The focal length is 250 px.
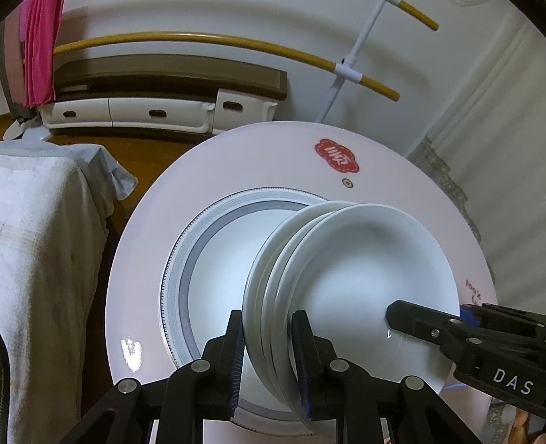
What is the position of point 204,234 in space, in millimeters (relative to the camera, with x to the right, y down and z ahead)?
(-58, 10, 211)

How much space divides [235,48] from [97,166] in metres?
0.95

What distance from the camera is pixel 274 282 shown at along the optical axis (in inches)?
4.43

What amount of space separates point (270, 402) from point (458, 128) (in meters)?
1.70

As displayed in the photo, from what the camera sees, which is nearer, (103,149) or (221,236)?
(221,236)

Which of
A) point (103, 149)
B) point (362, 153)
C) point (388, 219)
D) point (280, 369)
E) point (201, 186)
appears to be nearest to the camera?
point (280, 369)

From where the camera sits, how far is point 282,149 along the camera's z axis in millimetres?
364

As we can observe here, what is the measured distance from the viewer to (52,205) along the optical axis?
1.460 ft

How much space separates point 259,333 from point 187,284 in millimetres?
105

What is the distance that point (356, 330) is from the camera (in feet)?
0.48

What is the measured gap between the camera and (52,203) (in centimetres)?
44.6

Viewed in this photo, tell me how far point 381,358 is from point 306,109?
1.47m

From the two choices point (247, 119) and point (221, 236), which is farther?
point (247, 119)

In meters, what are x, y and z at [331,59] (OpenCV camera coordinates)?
(0.299, -0.847, 1.095)

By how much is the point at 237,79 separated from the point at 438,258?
3.831 feet

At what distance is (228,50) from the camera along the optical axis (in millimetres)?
1134

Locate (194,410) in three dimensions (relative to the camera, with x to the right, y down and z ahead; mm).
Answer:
(-22, 51, 53)

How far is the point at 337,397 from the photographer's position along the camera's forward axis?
6.5 centimetres

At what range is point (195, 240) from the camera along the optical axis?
0.21m

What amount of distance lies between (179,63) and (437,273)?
1.40 meters

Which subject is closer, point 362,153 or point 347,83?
point 362,153

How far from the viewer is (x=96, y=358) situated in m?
0.69

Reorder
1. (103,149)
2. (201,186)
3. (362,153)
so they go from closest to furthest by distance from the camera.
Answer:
(201,186) < (362,153) < (103,149)
